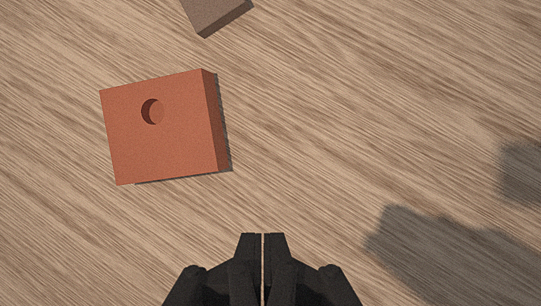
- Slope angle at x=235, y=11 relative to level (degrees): 89
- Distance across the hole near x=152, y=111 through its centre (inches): 1.2
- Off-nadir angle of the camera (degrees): 12
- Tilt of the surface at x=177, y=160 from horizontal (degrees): 0
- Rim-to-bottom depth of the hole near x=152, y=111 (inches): 0.6
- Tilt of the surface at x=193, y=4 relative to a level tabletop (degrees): 0
